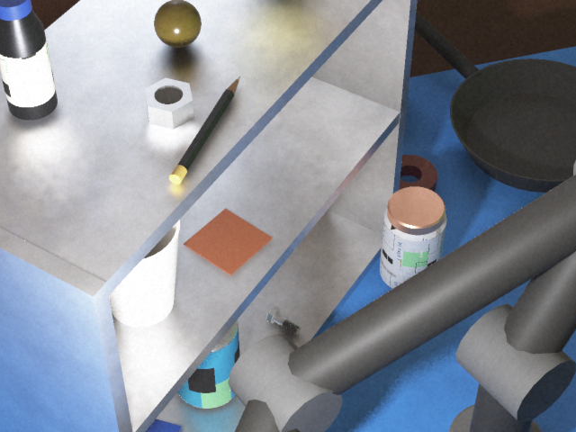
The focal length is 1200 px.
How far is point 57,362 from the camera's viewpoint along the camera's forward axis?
998 mm

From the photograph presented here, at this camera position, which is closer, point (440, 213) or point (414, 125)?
point (440, 213)

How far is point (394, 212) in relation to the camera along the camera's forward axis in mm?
1374

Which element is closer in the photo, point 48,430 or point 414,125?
point 48,430

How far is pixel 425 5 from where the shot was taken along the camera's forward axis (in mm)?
1918

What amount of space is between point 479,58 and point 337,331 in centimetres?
101.2

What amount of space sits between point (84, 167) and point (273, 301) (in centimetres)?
48.7

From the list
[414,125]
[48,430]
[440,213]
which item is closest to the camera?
[48,430]

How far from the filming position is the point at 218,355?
1.247 metres

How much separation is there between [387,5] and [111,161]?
1.311 feet

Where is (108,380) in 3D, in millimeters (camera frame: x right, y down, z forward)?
(-146, 133, 965)

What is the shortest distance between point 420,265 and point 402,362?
0.115 meters

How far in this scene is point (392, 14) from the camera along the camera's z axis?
124.8 cm

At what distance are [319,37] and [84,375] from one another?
1.218ft

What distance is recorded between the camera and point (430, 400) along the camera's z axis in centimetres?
134.4

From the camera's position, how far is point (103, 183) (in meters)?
0.967

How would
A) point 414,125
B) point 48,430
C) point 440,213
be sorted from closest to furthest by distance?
point 48,430 < point 440,213 < point 414,125

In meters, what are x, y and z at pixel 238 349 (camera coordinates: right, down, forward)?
(-0.054, 0.143, 1.279)

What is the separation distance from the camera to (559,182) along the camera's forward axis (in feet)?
4.983

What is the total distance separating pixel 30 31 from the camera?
959 mm

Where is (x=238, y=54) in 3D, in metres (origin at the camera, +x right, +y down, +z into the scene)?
(-0.044, -0.146, 1.077)

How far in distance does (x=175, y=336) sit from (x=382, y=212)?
423 mm
